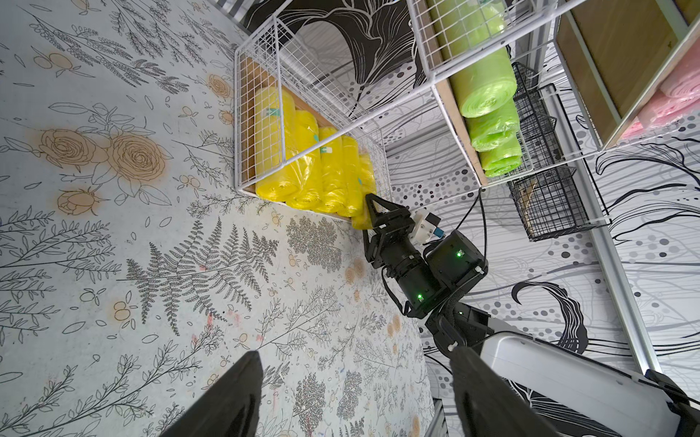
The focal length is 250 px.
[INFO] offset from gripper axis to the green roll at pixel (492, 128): right by 14.0 cm, then up by 5.3 cm
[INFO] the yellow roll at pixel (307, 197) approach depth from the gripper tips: 25.1 cm
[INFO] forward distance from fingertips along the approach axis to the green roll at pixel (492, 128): 19.9 cm
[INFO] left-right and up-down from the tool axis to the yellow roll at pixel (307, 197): left by 6.4 cm, then down by 3.9 cm
